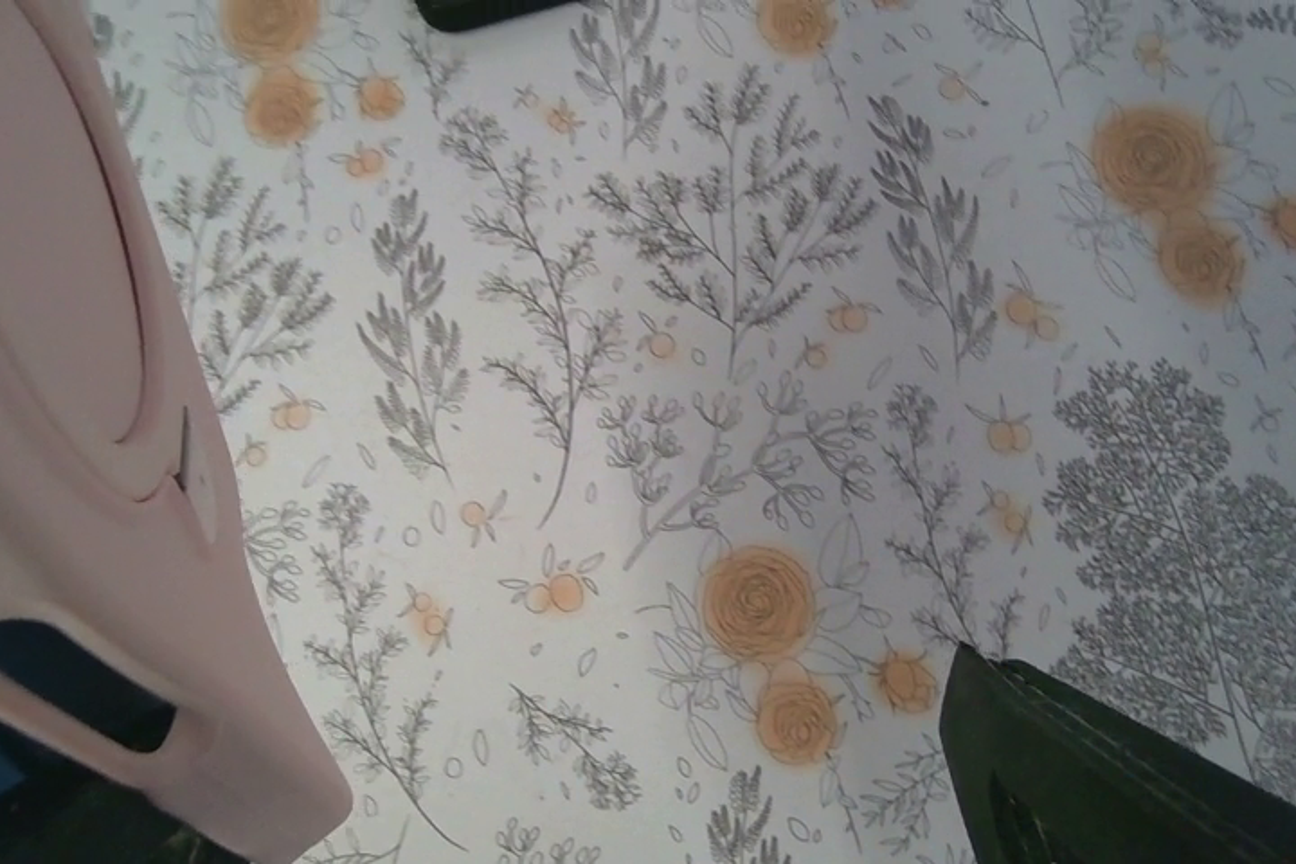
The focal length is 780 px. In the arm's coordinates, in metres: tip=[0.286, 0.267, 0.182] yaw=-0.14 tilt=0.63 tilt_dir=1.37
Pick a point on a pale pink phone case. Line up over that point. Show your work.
Pale pink phone case: at (24, 513)
Spot straight below the gripper: (609, 634)
Offset right in the picture ≈ -0.046 m
Offset up in the picture ≈ 0.021 m
Picture right, in the arm's axes = (cos(yaw), sin(yaw)) = (cos(-0.14), sin(-0.14)) = (0.990, -0.140)
Picture up, in the arm's axes = (-sin(yaw), cos(yaw)) = (0.140, 0.990)
Move = offset right × picture right + offset up × picture up = -0.046 × (0.990, -0.140) + 0.021 × (0.140, 0.990) = (-0.043, 0.027) m
Target = tip + move = (0.286, 0.267) + (-0.043, 0.027) = (0.243, 0.294) m
Length of the move = √((-0.043)² + 0.027²) = 0.051 m
Lined up already (within 0.02 m)? 0.051 ≥ 0.02, so no
